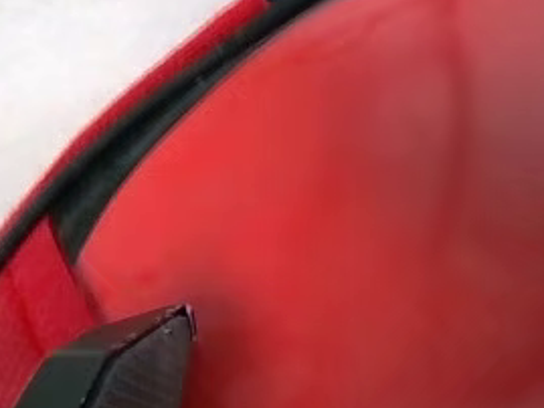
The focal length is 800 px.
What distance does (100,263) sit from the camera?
110 mm

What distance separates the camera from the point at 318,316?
10.7cm

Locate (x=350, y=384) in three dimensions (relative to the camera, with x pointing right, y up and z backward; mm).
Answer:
(10, -24, -102)

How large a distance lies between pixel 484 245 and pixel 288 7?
0.157 feet

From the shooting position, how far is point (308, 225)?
0.367ft

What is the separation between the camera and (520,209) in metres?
0.107

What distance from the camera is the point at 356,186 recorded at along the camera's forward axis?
0.112 m

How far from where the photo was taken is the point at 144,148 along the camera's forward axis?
119 millimetres

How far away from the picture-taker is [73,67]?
0.147 m

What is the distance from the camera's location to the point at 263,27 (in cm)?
12.3

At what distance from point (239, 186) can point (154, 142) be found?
0.015 metres

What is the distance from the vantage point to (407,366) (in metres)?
0.102

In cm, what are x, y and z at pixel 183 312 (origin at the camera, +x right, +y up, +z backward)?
(-1.1, -1.3, -9.9)

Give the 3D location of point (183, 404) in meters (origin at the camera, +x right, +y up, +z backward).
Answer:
(-0.011, -0.026, -0.103)

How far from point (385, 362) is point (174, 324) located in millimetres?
29

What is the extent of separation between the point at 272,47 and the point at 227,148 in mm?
17

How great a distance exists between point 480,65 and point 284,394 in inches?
2.15

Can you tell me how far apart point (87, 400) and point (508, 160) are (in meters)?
0.066
